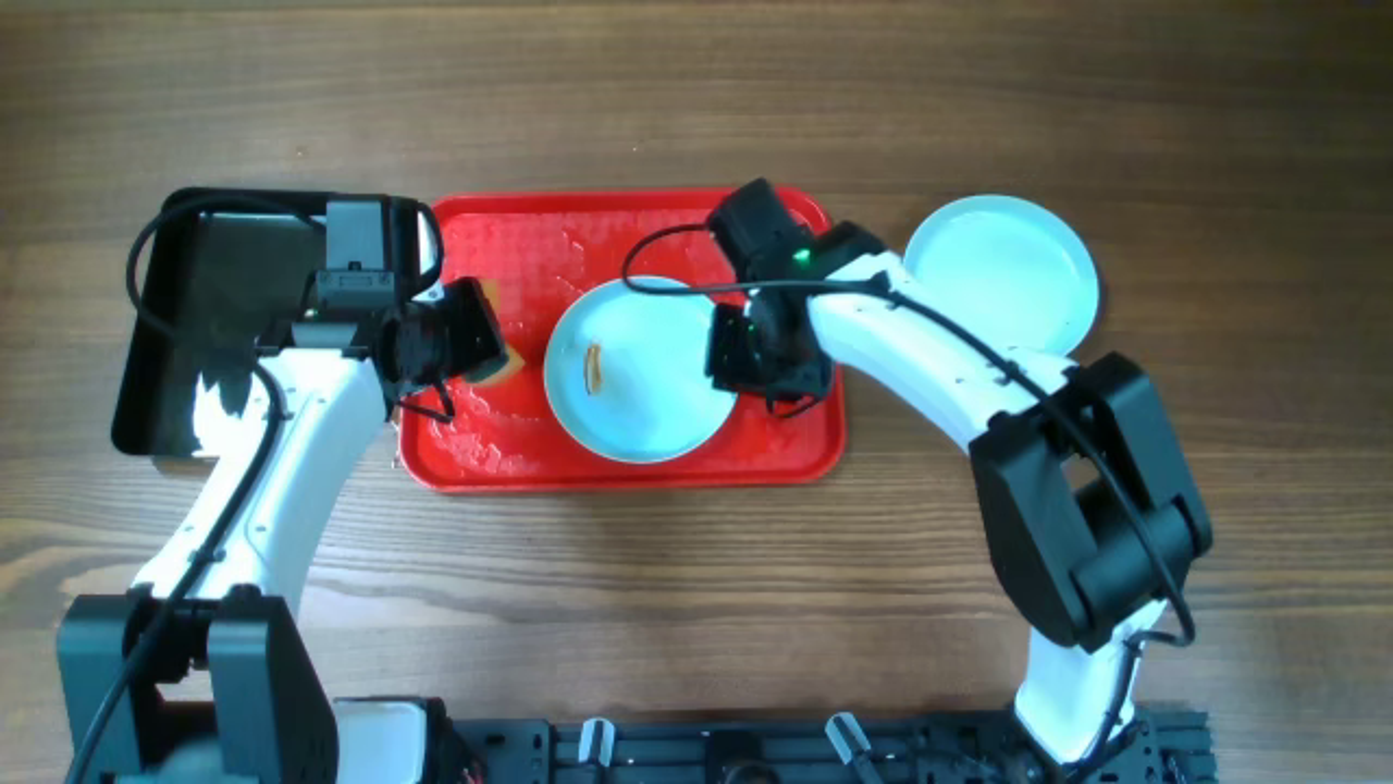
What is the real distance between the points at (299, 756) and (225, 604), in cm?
7.6
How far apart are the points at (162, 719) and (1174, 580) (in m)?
0.492
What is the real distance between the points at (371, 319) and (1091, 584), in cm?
42.0
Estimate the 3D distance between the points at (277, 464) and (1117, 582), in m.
0.418
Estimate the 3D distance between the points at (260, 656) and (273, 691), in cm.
1.6
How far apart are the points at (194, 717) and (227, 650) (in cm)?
6.5
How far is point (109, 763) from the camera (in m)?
0.421
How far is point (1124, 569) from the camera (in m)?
0.487
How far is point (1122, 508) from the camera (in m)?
0.497
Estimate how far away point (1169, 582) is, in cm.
51.2
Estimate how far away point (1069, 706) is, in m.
0.614
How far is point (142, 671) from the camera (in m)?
0.455
